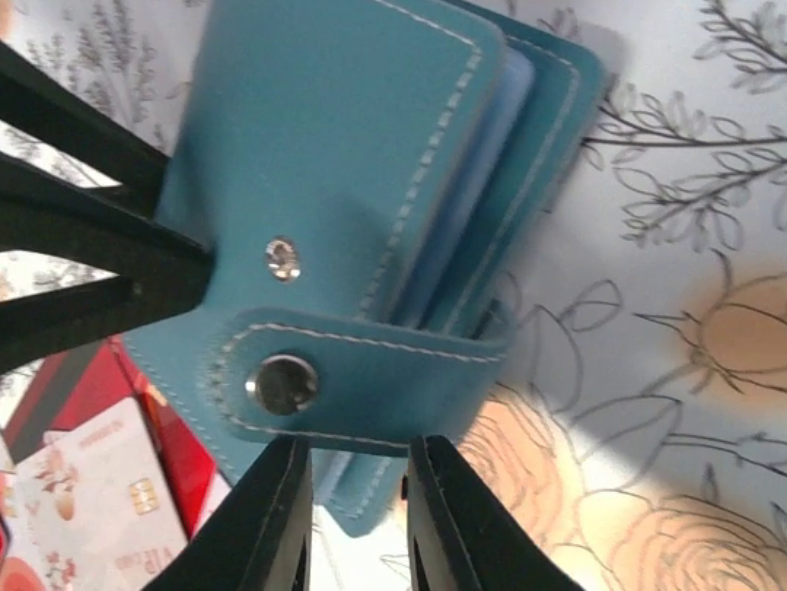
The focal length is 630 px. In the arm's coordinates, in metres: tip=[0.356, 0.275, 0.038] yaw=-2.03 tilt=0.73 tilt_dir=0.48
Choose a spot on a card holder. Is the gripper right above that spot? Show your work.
Card holder: pixel (350, 62)
Where the gripper would land: (368, 468)
Error right in the picture ≈ -0.006 m
Error up in the picture ≈ 0.064 m
Picture right, in the arm's axes = (cos(yaw), sin(yaw)) = (cos(-2.03), sin(-2.03)) = (-0.443, -0.896)
Picture up, in the arm's axes = (-sin(yaw), cos(yaw)) = (0.896, -0.443)
Move = error right * picture right + error up * picture up = -0.006 * (-0.443, -0.896) + 0.064 * (0.896, -0.443) = (0.060, -0.023) m
Goal = tip + move = (0.356, 0.275) + (0.060, -0.023) = (0.416, 0.252) m
Distance to move = sqrt(0.060^2 + (-0.023)^2) = 0.064 m
Lined up (within 0.02 m)? 0.064 >= 0.02, so no
